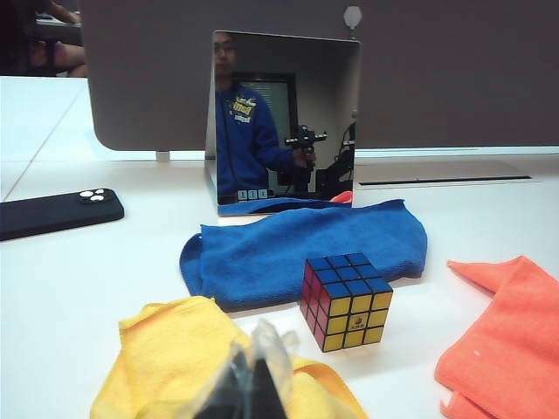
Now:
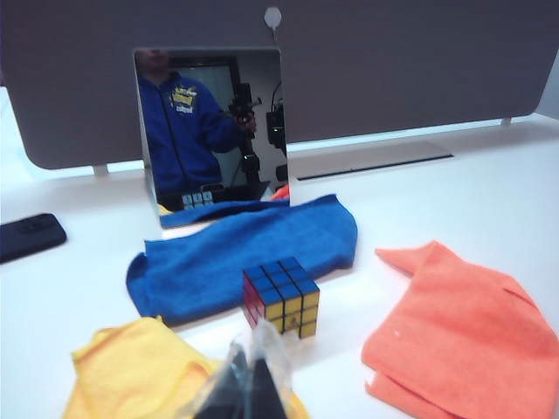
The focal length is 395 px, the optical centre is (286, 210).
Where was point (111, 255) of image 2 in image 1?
[166, 235]
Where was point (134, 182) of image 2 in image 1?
[194, 171]
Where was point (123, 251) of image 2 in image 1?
[177, 235]
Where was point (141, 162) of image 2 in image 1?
[203, 153]
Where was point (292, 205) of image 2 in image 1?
[354, 207]
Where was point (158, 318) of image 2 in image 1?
[212, 299]
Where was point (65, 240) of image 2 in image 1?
[123, 216]
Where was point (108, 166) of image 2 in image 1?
[171, 153]
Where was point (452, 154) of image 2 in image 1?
[530, 176]
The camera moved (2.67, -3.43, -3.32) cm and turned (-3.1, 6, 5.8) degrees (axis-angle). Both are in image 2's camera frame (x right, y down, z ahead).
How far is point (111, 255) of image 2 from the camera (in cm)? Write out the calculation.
Same point in image 1: (166, 235)
Lens distortion: small
Corrected for the turn = (166, 235) rotated by (3.1, -6, -5.8) degrees = (122, 229)
Disparity in y = 229 − 255 = -26 px
Pixels from centre = 229 − 210 = 19 px
Depth = (focal length × move down − pixels from centre × move ahead) ÷ disparity = (395 × (-3.43) − 19 × (-3.32)) ÷ (-26) = (-1354.85 − (-63.08)) ÷ (-26) = -1291.77 ÷ (-26) = 49.7 cm
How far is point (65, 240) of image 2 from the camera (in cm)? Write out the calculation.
Same point in image 1: (123, 216)
Lens distortion: small
Corrected for the turn = (123, 216) rotated by (3.1, -6, -5.8) degrees = (73, 214)
Disparity in y = 214 − 240 = -26 px
Pixels from centre = 214 − 210 = 4 px
Depth = (focal length × move down − pixels from centre × move ahead) ÷ disparity = (395 × (-3.43) − 4 × (-3.32)) ÷ (-26) = (-1354.85 − (-13.28)) ÷ (-26) = -1341.57 ÷ (-26) = 51.6 cm
